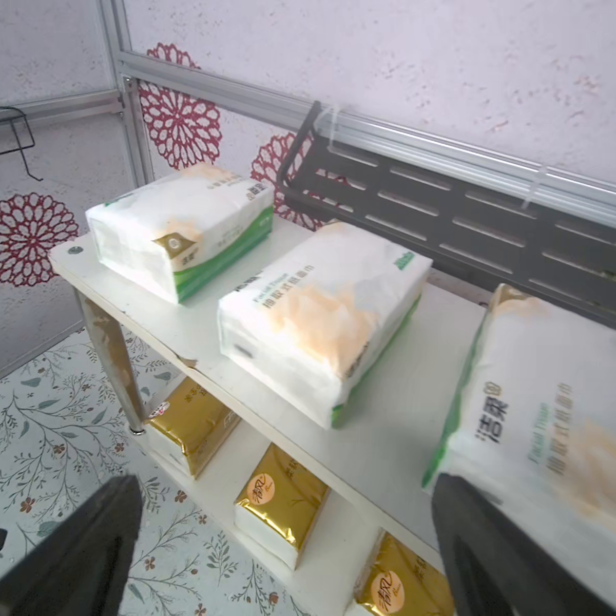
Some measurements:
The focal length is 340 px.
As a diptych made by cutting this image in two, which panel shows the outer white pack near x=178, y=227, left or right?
left
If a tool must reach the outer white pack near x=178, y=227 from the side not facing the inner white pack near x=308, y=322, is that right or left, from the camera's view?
left
